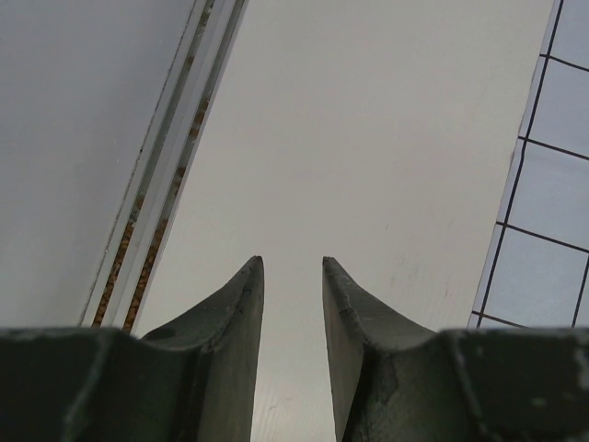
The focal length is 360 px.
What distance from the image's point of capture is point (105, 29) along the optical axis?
0.329 metres

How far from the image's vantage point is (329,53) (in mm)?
326

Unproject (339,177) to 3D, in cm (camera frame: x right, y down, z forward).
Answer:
(3.7, -3.9, 31.8)

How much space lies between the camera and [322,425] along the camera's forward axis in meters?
0.304

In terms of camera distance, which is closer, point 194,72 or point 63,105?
point 63,105

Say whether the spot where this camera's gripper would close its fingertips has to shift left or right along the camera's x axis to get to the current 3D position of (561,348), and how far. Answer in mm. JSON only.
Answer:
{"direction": "right", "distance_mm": 27}

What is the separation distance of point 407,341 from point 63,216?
0.347m

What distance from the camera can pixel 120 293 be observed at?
13.47 inches

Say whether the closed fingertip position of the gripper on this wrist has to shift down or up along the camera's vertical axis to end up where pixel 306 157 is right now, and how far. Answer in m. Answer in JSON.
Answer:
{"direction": "up", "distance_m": 0.075}

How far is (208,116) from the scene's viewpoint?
0.320 m

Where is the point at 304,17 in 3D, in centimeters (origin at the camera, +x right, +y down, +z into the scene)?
(0.6, -18.8, 32.8)

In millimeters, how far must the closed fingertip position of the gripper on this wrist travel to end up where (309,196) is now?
173

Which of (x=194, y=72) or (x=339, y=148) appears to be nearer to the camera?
(x=339, y=148)

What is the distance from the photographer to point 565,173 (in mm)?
323

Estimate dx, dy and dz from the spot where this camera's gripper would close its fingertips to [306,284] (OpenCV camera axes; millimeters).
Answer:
(10, 35, 162)

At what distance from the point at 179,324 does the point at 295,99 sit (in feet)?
0.911

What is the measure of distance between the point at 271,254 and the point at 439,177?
0.165 meters

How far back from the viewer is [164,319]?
1.006 ft

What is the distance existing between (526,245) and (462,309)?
8.3cm

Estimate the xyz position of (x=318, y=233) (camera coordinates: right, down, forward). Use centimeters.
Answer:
(1.9, 1.0, 31.5)

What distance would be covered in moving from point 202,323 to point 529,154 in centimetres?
34.7

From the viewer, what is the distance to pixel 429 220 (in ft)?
1.041

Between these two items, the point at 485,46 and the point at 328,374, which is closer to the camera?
the point at 328,374

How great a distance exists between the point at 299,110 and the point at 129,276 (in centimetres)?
21.9

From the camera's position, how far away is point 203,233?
312mm
